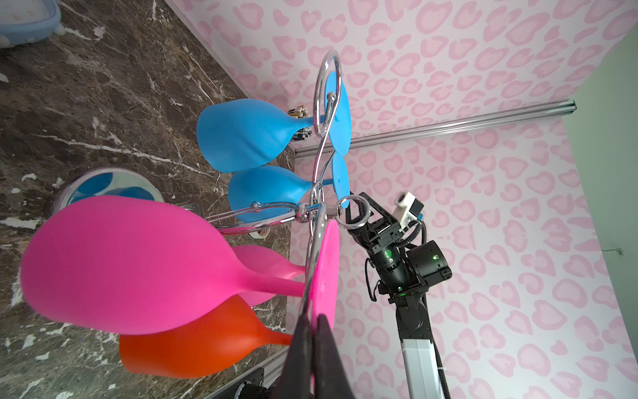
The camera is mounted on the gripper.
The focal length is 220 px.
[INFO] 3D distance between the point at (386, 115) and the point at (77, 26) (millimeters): 779
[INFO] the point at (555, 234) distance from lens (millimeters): 670
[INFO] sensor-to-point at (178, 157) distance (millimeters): 442
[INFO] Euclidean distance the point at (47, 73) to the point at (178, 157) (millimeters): 191
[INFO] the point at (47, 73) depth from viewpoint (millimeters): 278
